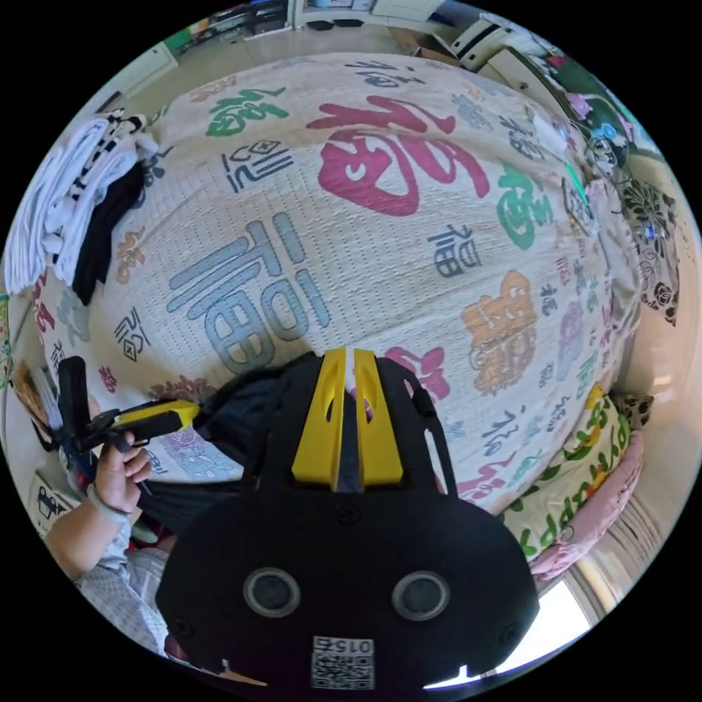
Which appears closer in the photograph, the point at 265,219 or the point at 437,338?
the point at 265,219

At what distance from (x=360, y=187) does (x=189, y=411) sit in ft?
0.916

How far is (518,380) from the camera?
0.831 feet

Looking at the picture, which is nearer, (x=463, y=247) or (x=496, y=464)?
(x=463, y=247)

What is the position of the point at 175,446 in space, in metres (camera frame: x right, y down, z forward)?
(-0.222, 0.112, 0.187)

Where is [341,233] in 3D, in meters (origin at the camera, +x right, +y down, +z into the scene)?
(-0.011, -0.110, 0.166)

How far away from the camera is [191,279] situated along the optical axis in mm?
151

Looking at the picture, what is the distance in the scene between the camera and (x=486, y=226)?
0.185m

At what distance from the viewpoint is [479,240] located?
188 millimetres

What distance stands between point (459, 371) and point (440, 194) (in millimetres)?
200

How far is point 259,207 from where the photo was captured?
14.5 centimetres

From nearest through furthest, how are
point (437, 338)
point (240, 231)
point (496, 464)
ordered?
point (240, 231) < point (437, 338) < point (496, 464)

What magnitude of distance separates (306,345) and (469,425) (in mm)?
239

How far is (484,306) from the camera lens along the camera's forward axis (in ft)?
0.689

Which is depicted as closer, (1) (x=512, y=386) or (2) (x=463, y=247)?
(2) (x=463, y=247)

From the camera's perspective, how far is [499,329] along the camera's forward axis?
0.730 ft

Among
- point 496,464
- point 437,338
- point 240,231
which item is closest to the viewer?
point 240,231

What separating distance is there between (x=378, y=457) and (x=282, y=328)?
0.148 metres

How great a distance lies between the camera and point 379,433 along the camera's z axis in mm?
72

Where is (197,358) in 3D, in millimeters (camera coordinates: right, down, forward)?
(-154, 2, 171)

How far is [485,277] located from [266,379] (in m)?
0.263

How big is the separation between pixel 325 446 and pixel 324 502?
22 millimetres

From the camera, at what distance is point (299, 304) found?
0.580 feet
